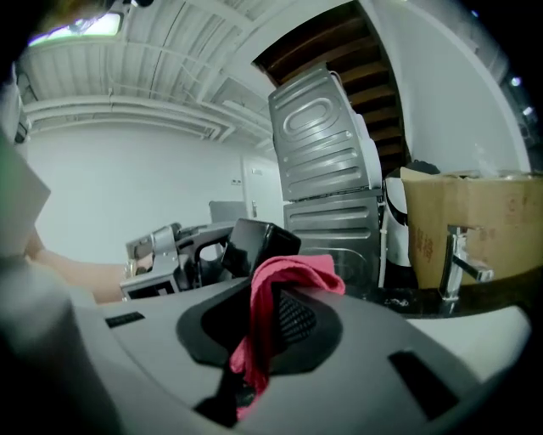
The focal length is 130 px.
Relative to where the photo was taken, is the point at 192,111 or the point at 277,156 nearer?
the point at 277,156

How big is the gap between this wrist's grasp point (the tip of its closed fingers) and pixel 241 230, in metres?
0.061

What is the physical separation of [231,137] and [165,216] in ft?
6.048

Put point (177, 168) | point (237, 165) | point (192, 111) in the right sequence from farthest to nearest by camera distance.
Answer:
point (237, 165)
point (177, 168)
point (192, 111)

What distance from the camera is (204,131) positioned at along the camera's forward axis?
1753 millimetres

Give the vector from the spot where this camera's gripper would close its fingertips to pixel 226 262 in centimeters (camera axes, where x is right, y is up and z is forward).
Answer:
(-4.1, -0.4, 4.6)

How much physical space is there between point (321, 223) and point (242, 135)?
8.129 ft

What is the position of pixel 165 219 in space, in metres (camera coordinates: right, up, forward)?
(-1.298, -0.030, 1.435)

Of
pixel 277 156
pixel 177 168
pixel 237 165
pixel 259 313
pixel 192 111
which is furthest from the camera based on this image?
pixel 237 165

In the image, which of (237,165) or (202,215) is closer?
(202,215)

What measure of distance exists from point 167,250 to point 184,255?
0.025 meters

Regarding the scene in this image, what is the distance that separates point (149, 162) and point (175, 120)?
0.710m

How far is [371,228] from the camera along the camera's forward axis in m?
0.459

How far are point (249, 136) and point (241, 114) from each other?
78.6cm

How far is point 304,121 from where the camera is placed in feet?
1.999

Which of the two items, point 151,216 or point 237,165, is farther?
point 237,165

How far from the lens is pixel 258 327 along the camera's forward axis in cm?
9.0

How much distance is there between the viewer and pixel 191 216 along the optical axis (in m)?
1.694

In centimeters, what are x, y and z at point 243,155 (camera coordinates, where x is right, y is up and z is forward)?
(-41.6, 124.7, 244.4)

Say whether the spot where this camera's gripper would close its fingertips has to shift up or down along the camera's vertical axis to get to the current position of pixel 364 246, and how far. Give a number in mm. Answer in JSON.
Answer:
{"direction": "down", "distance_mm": 79}

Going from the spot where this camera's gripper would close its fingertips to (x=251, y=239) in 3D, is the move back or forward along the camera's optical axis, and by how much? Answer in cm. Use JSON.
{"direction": "forward", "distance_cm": 2.7}

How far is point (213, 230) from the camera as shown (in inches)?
7.07

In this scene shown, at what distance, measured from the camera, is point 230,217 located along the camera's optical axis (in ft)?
6.305

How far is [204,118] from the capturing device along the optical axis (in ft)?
4.727

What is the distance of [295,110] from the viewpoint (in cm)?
62.8

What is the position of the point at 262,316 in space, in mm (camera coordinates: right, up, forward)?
(-1, -83, 92)

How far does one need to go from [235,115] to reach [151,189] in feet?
5.028
